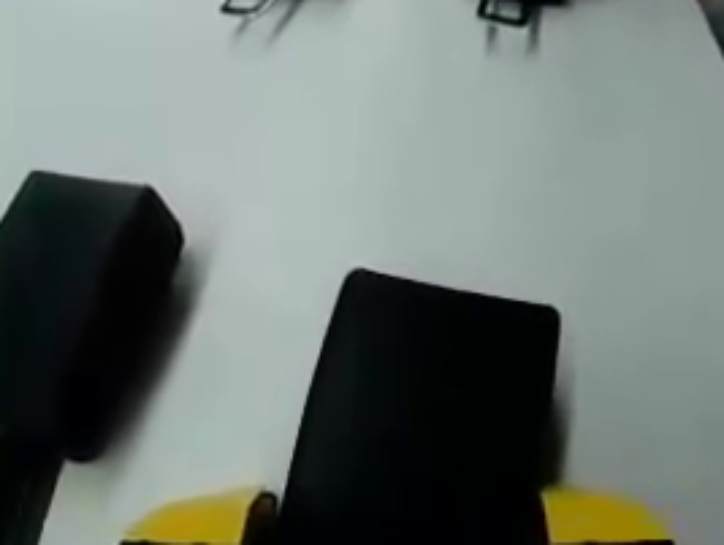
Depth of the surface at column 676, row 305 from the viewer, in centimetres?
15.0 cm
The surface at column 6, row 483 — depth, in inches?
5.0 in
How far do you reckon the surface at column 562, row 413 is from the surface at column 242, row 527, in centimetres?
8.4 cm
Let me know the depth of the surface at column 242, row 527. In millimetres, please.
94 mm
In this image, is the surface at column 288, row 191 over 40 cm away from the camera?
no
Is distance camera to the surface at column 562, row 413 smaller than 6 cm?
no
